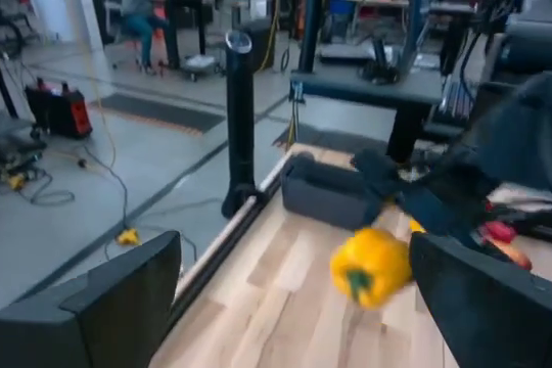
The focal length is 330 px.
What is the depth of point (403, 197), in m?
0.33
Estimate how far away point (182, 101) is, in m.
3.58
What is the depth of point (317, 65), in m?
1.15
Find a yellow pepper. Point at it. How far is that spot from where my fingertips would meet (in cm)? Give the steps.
Where the fingertips would meet: pixel (298, 245), depth ≈ 11.0 cm
Yellow pepper: pixel (370, 262), depth ≈ 33.5 cm
Ahead = object depth − fingertip depth = 33.5 − 11.0 = 22.5 cm
Right of the fingertips ≈ 9.4 cm
Down from the fingertips ≈ 5.7 cm
Total distance = √(ahead² + right² + down²) = √(22.5² + 9.4² + 5.7²) = 25.0 cm
